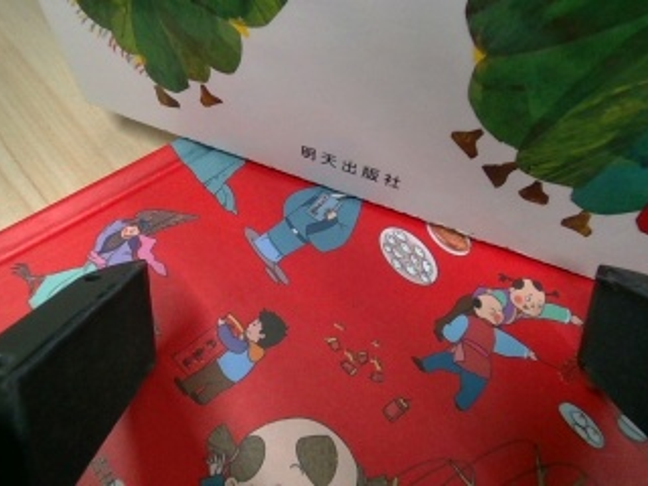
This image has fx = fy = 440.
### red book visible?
yep

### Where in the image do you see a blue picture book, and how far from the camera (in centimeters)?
There isn't a blue picture book in this view.

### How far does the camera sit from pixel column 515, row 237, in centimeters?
10.0 cm

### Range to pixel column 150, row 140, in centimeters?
13.6 cm

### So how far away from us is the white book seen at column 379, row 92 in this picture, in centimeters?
8.5 cm

